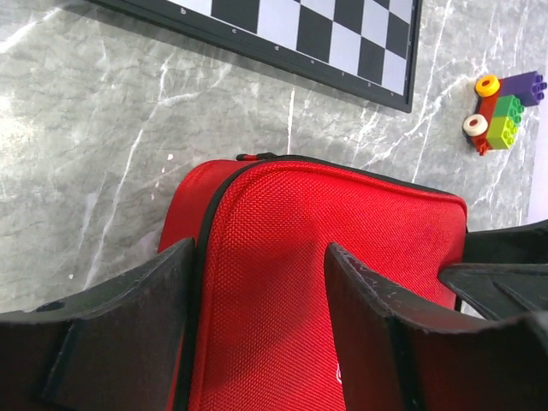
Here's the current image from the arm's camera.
the depth at the spot at (225, 46)?
22.3 cm.
the depth at the spot at (137, 351)?
8.8 cm.
the depth at the spot at (99, 193)?
20.3 cm.
the depth at the spot at (350, 175)?
18.3 cm.
the depth at the spot at (135, 397)?
8.8 cm.
the depth at the spot at (189, 360)?
13.7 cm.
i need the depth for the spot at (456, 282)
23.8 cm.
Length of the straight line joining the spot at (456, 282) and the spot at (225, 46)?
23.0 cm.
